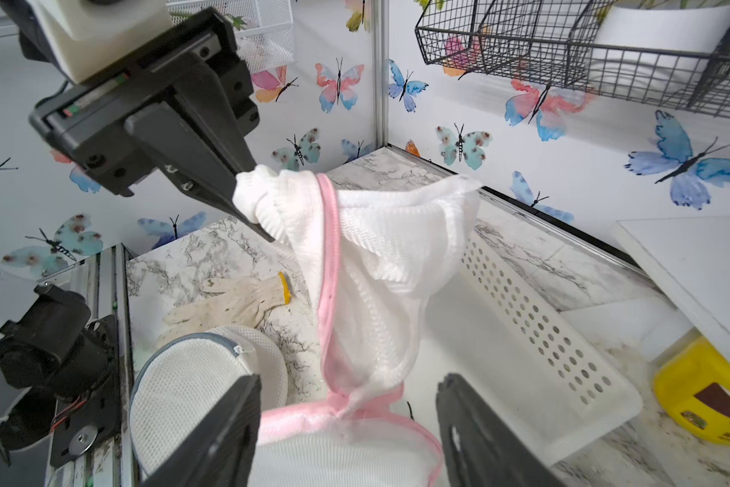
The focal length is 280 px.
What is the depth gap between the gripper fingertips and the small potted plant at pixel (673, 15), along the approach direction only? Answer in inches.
9.4 inches.
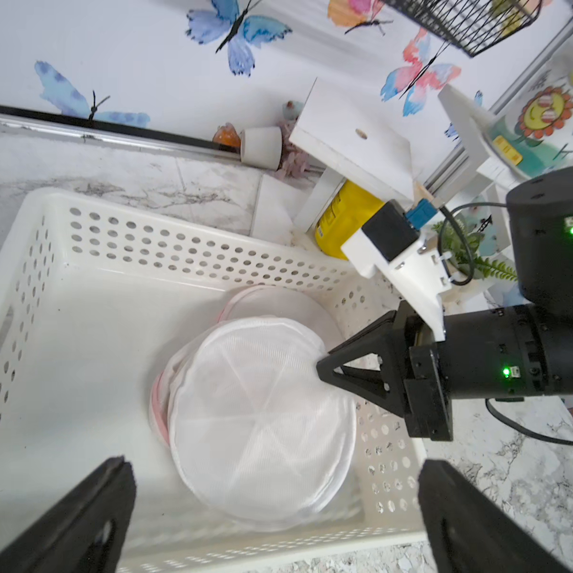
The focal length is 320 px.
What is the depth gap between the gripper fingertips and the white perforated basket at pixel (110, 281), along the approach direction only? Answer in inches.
8.9 inches.
